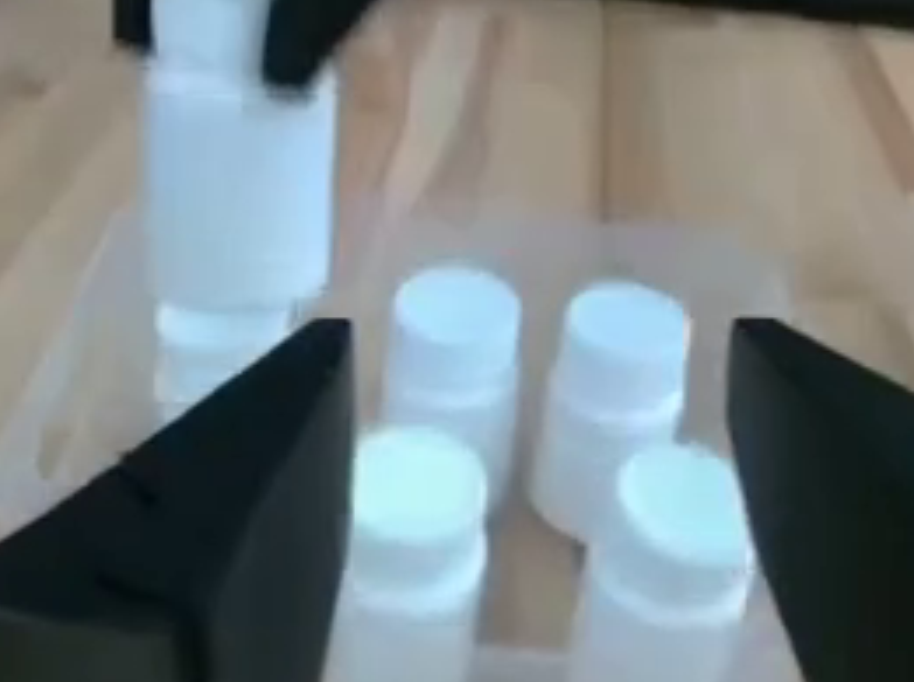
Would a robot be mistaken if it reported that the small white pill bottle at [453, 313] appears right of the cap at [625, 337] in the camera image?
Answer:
yes
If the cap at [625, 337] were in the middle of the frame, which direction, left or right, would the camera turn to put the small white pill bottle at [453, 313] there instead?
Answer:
left
